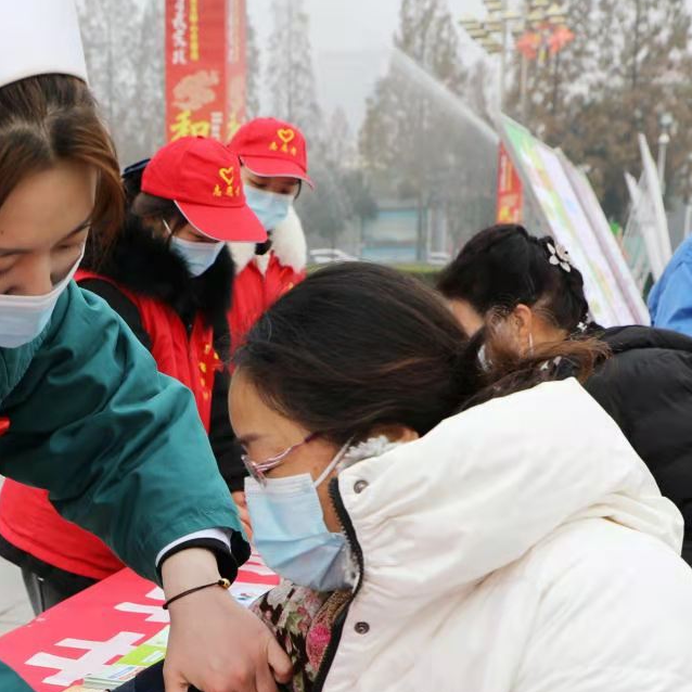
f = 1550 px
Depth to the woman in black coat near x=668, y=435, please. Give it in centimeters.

209.7 centimeters.

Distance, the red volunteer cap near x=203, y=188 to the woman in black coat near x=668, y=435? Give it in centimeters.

Around 102.6 centimeters, point to point.

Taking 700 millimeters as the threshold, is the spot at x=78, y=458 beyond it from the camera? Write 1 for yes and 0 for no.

1

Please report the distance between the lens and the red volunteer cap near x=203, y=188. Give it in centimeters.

Its depth is about 276.0 centimeters.

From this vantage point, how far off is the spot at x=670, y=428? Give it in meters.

About 2.096 meters from the camera.

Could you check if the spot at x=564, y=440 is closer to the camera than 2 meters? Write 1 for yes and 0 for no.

1

